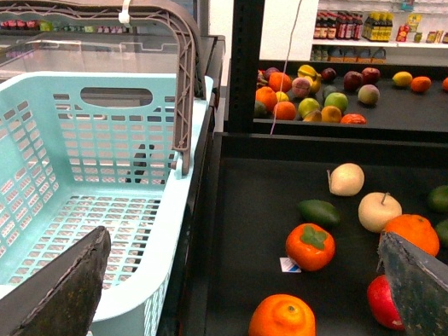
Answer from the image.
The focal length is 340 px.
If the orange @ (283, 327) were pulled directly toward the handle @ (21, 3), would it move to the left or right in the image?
left
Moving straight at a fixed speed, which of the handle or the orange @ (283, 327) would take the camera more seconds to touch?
the orange
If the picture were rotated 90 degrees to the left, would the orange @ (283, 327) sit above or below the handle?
above
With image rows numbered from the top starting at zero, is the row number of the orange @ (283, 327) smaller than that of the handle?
no
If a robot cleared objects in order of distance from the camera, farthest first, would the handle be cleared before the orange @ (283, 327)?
no
